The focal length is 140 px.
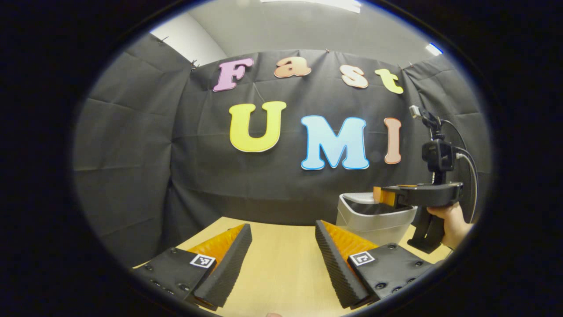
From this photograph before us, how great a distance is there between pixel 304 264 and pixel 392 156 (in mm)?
646

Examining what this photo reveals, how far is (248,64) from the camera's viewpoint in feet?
2.050

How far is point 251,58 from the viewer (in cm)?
61.7

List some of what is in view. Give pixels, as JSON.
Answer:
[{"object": "wooden table", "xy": [281, 273]}, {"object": "white desktop bin", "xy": [374, 220]}]

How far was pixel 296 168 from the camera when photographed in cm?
59.2

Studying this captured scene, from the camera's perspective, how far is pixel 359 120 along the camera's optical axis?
0.543 metres

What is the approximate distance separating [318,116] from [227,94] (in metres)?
0.475

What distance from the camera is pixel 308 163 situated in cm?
57.0

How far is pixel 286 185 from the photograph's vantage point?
1.963 ft

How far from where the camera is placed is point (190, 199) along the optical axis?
0.642 metres

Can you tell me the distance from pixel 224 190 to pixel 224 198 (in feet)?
0.145

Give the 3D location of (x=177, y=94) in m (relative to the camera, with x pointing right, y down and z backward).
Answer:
(-0.642, -0.475, -0.620)

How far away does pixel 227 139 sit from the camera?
62.4 centimetres

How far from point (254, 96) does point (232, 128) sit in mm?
209

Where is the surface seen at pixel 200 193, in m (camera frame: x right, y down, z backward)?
(-0.413, 0.193, -0.638)
